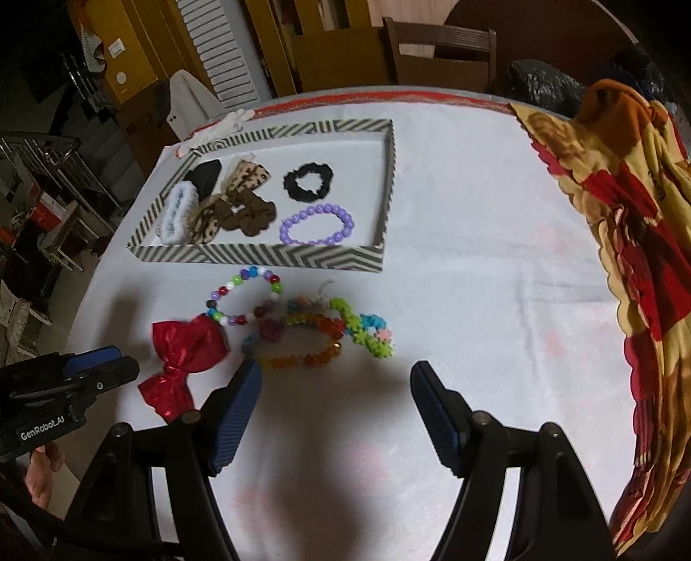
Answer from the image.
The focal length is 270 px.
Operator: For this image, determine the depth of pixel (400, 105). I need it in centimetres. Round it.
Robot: 39
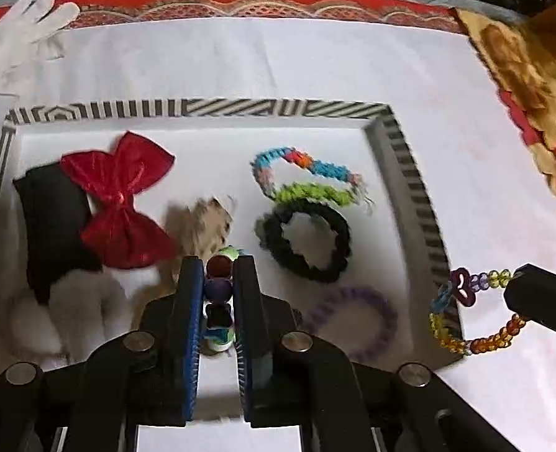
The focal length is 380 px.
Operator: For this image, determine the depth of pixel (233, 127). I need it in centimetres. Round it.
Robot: 31
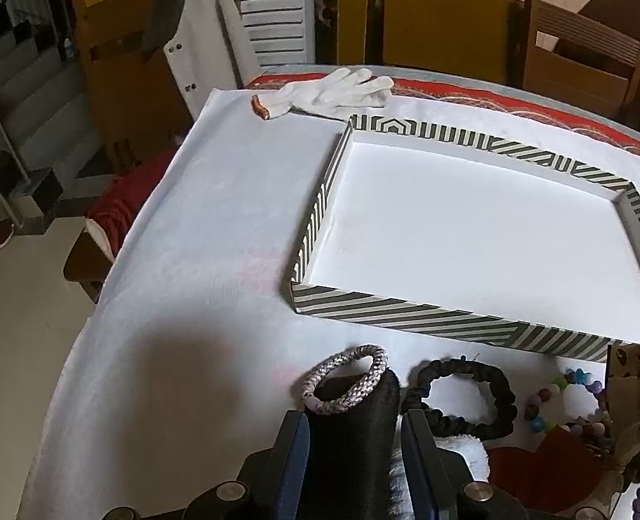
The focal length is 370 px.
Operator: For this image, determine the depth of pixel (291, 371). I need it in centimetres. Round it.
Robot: 23
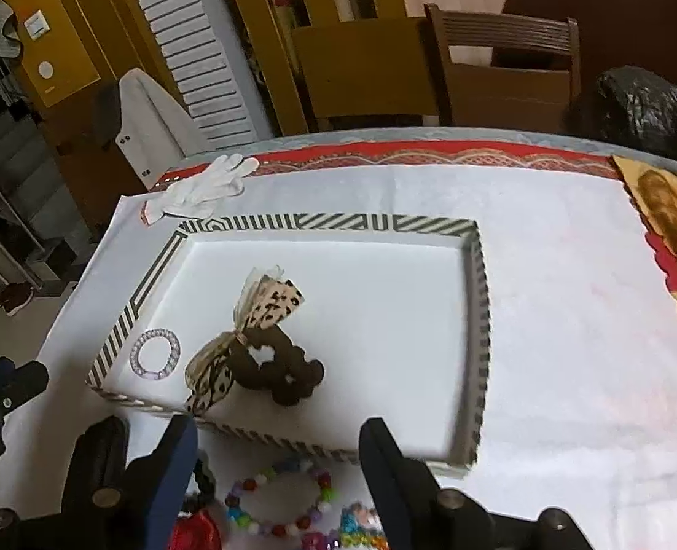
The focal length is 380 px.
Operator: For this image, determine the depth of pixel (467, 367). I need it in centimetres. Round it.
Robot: 28
